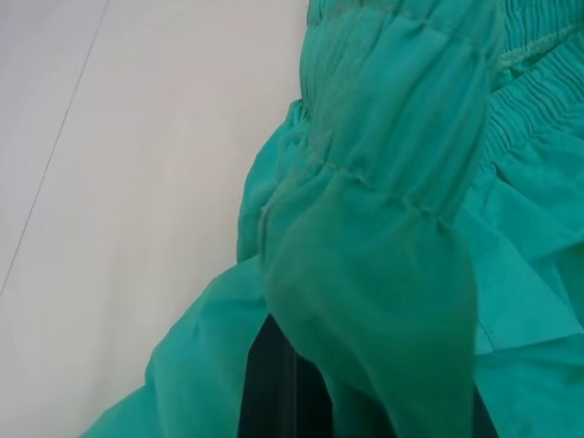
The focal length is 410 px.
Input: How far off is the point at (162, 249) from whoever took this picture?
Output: 214 millimetres
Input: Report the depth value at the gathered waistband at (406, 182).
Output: 63 millimetres
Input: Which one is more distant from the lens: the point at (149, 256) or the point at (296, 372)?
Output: The point at (149, 256)
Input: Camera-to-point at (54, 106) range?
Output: 315 millimetres
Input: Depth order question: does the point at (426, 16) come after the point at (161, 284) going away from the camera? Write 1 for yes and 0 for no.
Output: 0
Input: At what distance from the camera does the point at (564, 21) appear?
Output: 120 millimetres
